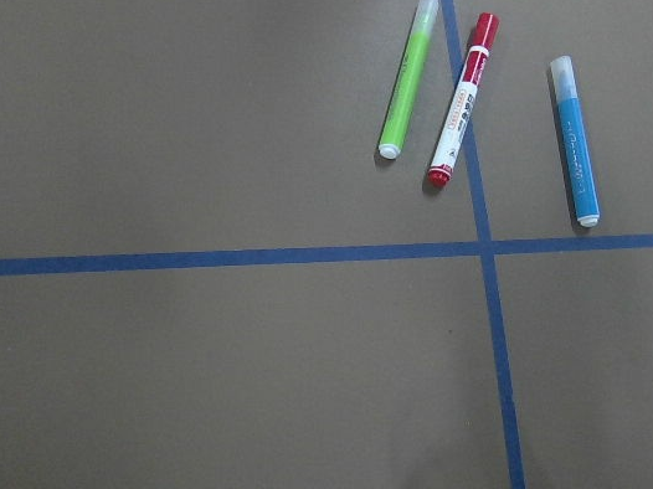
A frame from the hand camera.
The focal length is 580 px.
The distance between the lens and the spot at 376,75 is 0.42 m.
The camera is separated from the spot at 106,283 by 0.36 m.
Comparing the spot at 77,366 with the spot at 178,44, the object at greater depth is the spot at 178,44.
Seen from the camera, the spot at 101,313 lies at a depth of 0.35 m.
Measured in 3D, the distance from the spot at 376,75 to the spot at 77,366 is 0.28 m.
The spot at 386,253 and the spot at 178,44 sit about 0.20 m from each other.
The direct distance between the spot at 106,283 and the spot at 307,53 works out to 0.21 m.
